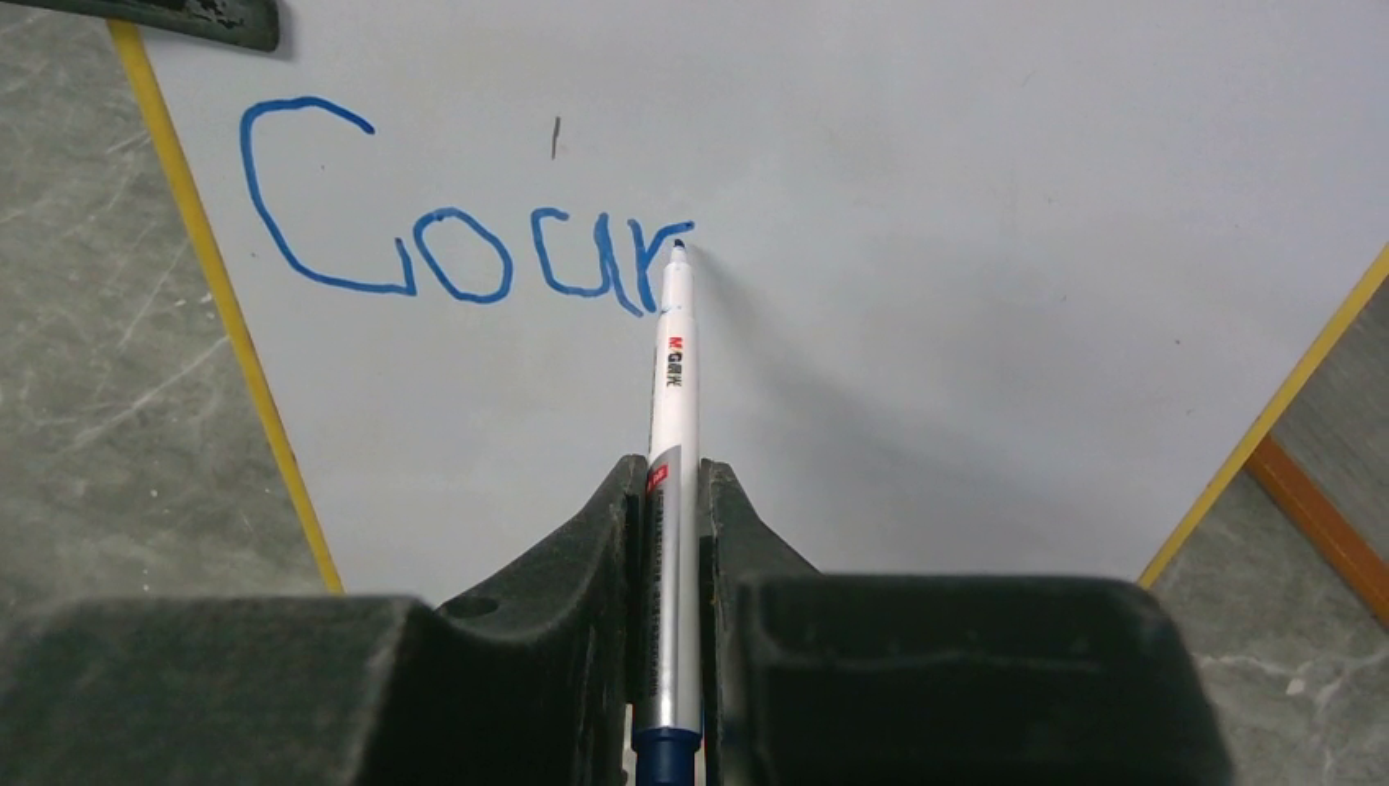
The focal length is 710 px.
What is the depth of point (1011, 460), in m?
0.258
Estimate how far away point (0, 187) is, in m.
0.378
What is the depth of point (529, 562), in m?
0.095
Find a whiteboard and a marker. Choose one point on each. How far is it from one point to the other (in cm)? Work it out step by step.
Whiteboard: at (1024, 208), depth ≈ 20.0 cm
Marker: at (667, 721), depth ≈ 9.8 cm
Difference in the image plane ≈ 13.6 cm
Depth difference = 20.0 - 9.8 = 10.2 cm
Straight-line distance = sqrt(difference in the image plane^2 + depth difference^2) = sqrt(13.6^2 + 10.2^2) = 17.0 cm
